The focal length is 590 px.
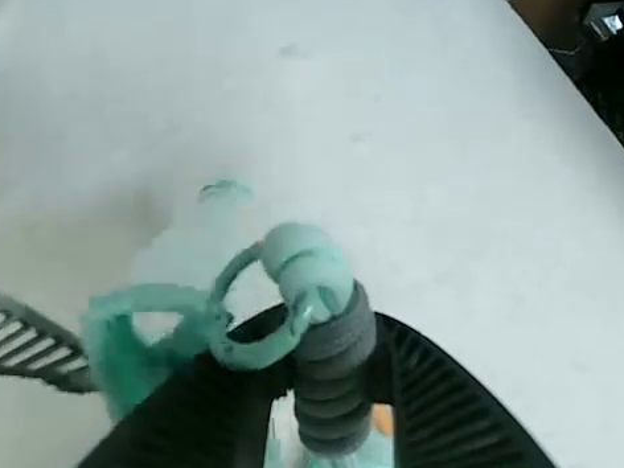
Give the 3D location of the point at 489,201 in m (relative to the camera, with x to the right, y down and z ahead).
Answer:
(0.128, -0.023, 0.421)

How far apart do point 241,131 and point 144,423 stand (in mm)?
321

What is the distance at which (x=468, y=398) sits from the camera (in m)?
0.100

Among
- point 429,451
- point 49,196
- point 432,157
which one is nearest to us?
point 429,451

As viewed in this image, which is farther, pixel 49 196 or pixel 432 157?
pixel 432 157

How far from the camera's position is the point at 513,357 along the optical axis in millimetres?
380

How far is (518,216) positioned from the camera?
1.383ft

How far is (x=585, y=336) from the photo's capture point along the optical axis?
0.396 metres

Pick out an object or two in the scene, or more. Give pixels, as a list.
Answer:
- pouch (139, 333)

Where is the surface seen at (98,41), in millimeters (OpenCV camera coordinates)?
(-139, -126, 403)

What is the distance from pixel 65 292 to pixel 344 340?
0.865ft

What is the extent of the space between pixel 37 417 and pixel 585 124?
0.429 metres

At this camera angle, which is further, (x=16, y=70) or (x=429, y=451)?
(x=16, y=70)

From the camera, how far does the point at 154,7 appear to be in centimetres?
42.2

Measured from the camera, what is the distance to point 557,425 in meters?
0.369

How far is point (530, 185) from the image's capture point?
433 millimetres

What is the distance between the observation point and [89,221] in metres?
0.358

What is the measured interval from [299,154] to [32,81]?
170 millimetres
